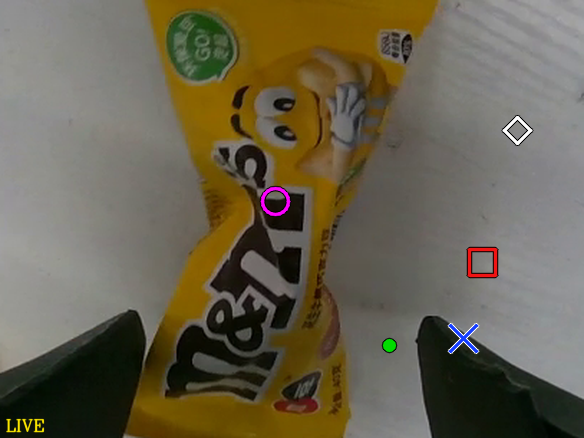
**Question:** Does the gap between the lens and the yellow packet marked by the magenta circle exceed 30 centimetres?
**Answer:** no

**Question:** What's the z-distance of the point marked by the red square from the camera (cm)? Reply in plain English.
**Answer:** Seen from the camera, the point marked by the red square lies at a depth of 15.8 centimetres.

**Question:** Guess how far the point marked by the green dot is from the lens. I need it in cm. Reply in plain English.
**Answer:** The camera sees the point marked by the green dot at a depth of 17.1 centimetres.

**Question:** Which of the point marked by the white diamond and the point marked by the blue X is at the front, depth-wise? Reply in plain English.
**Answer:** Of the point marked by the white diamond and the point marked by the blue X, the lower depth value goes to the point marked by the blue X.

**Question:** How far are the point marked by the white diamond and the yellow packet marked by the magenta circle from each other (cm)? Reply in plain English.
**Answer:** The straight-line distance between the point marked by the white diamond and the yellow packet marked by the magenta circle is 6.8 centimetres.

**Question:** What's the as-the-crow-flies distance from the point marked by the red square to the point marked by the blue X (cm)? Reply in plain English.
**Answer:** As the crow flies, the point marked by the red square to the point marked by the blue X is 4.1 centimetres.

